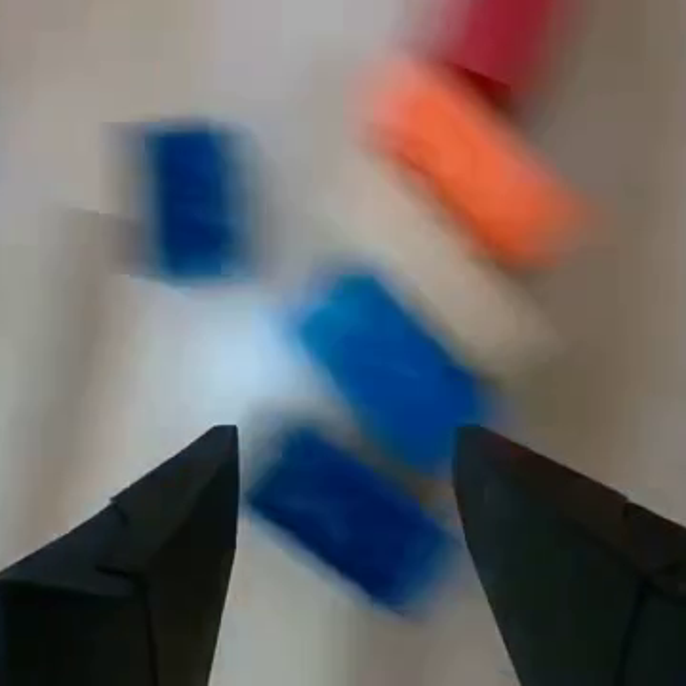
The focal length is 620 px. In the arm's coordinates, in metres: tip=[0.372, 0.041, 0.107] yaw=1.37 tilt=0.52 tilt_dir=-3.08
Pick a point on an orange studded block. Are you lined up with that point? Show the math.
Orange studded block: at (441, 132)
Going straight down, the gripper lands at: (360, 451)
Error right in the image ≈ 0.026 m
Error up in the image ≈ 0.089 m
Image right, in the arm's axes = (cos(yaw), sin(yaw)) = (cos(1.37), sin(1.37)) = (0.199, 0.980)
Image up, in the arm's axes = (-sin(yaw), cos(yaw)) = (-0.980, 0.199)
Move = error right · image right + error up · image up = 0.026 · (0.199, 0.980) + 0.089 · (-0.980, 0.199) = (-0.082, 0.043) m
New position = tip + move = (0.372, 0.041) + (-0.082, 0.043) = (0.290, 0.084) m
Length of the move = √((-0.082)² + 0.043²) = 0.093 m
Lined up (within 0.02 m)? 0.093 ≥ 0.02, so no
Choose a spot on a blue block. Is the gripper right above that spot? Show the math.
Blue block: at (355, 521)
Going straight down, the gripper lands at: (360, 451)
Error right in the image ≈ -0.002 m
Error up in the image ≈ -0.021 m
Image right, in the arm's axes = (cos(yaw), sin(yaw)) = (cos(1.37), sin(1.37)) = (0.199, 0.980)
Image up, in the arm's axes = (-sin(yaw), cos(yaw)) = (-0.980, 0.199)
Move = error right · image right + error up · image up = -0.002 · (0.199, 0.980) + (-0.021) · (-0.980, 0.199) = (0.020, -0.006) m
New position = tip + move = (0.372, 0.041) + (0.020, -0.006) = (0.392, 0.035) m
Length of the move = √(0.020² + (-0.006)²) = 0.021 m
Lined up (within 0.02 m)? 0.021 ≥ 0.02, so no
